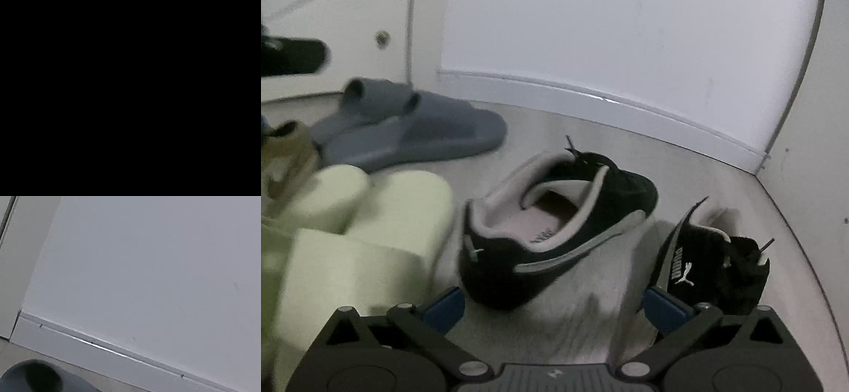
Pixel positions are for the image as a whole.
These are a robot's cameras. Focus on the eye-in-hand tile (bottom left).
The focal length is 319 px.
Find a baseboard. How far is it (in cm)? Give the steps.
Pixel: (151, 368)
Edges: (152, 391), (161, 364)
Apparent span = sqrt((161 - 152)^2 + (391 - 364)^2) = 28 px
Physical span ≈ 5.5 cm
Depth = focal length * physical span / apparent span = 319 * 5.5 / 28 = 62.7 cm
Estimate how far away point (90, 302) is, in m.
0.540
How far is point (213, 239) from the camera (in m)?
0.511
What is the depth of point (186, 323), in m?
0.563
